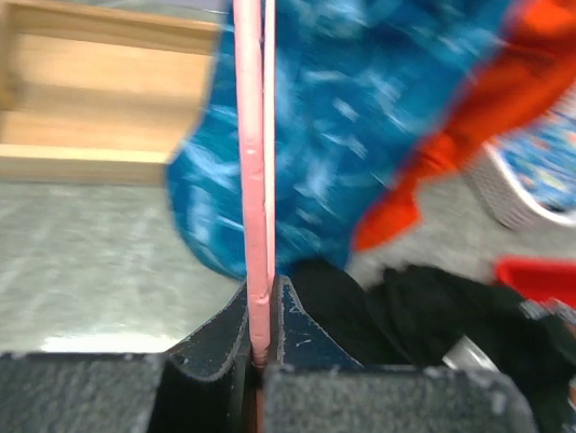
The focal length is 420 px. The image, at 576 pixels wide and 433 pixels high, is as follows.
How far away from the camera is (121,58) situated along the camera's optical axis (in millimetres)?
593

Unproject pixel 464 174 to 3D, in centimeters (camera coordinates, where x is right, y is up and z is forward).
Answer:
(28.0, 6.6, 67.1)

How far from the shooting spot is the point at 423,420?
30 millimetres

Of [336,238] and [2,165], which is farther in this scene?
[2,165]

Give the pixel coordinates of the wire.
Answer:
(258, 188)

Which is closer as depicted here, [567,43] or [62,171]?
[567,43]

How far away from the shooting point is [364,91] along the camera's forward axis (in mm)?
354

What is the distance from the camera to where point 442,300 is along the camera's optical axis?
496 mm

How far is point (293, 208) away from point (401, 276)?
212 millimetres

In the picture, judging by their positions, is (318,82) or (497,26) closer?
(497,26)

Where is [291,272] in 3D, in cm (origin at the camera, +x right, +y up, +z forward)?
(0.4, -6.0, 44.9)

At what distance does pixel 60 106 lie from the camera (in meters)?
0.537

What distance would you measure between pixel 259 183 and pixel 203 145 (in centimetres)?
42.1

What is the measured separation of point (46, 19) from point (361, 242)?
1.649 feet

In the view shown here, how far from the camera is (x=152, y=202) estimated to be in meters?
0.517

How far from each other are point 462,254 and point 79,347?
505 mm

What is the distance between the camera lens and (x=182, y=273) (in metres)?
0.489

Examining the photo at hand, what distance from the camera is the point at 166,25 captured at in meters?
0.588
